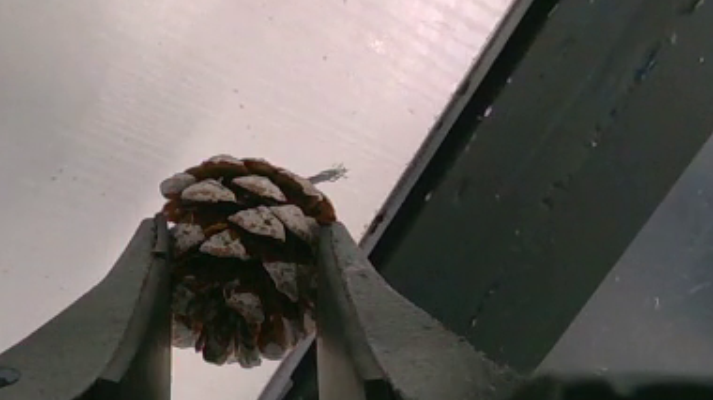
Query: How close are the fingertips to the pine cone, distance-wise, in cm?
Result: 0.7 centimeters
